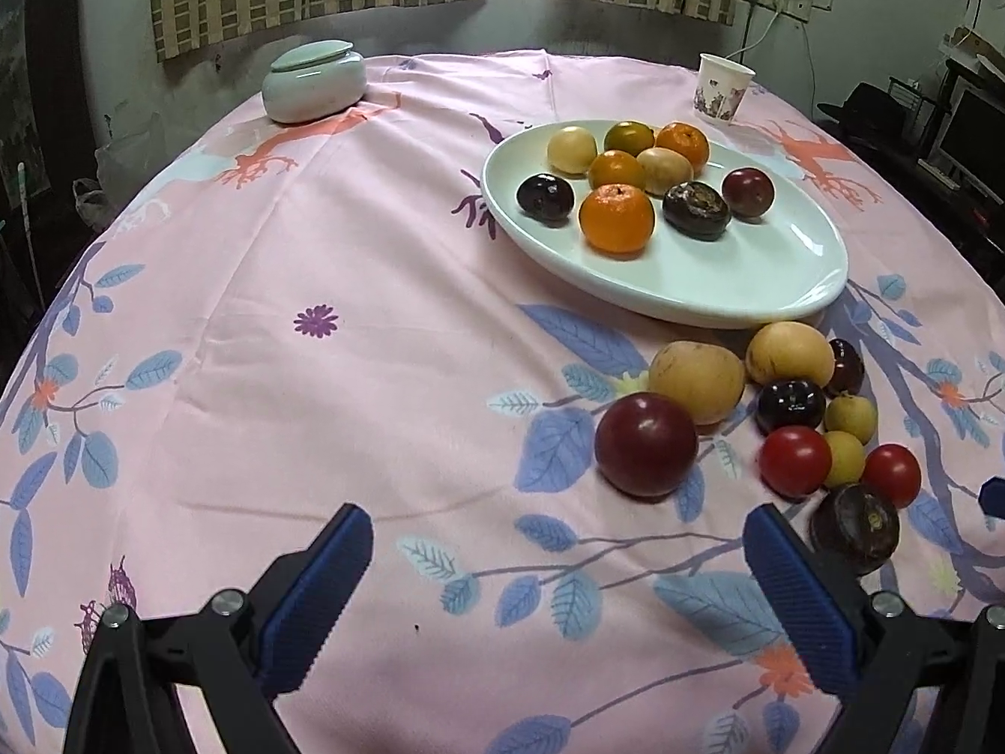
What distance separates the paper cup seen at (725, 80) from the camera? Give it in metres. 0.445 m
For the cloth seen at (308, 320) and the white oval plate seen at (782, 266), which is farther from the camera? The white oval plate
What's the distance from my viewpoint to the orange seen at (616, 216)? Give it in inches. 9.9 in
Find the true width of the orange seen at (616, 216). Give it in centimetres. 4.5 cm
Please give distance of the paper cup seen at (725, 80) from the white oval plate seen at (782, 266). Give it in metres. 0.323 m
